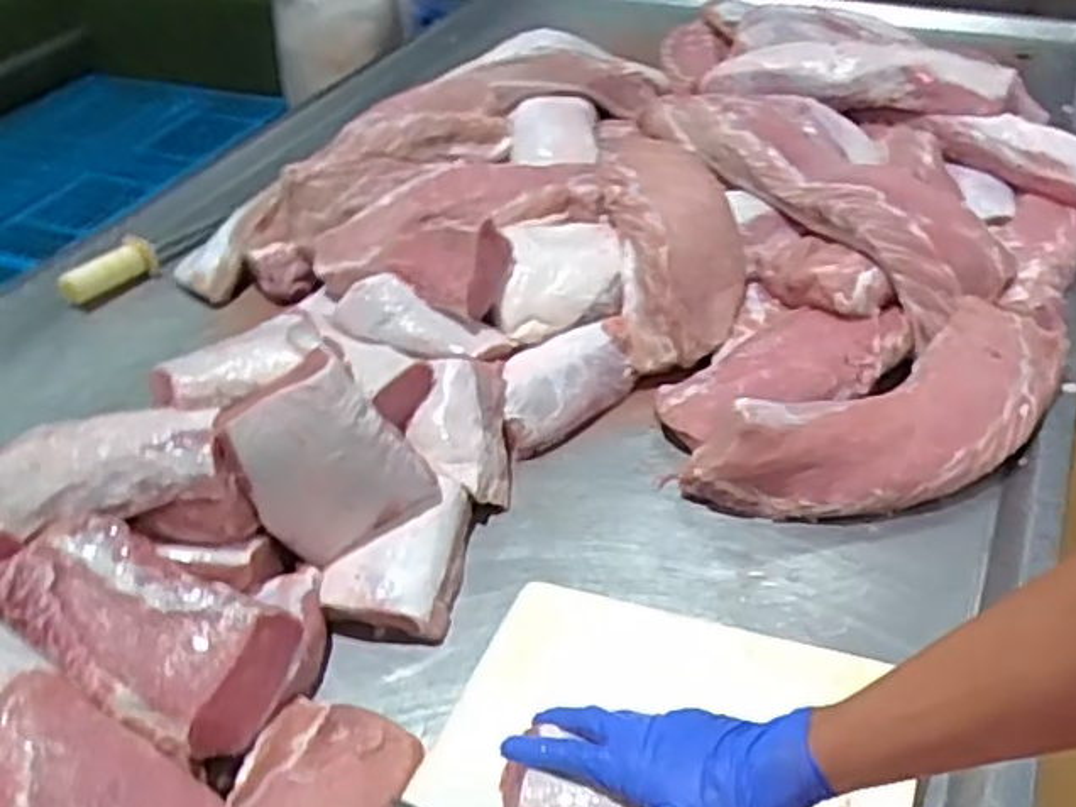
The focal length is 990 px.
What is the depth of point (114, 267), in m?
1.112
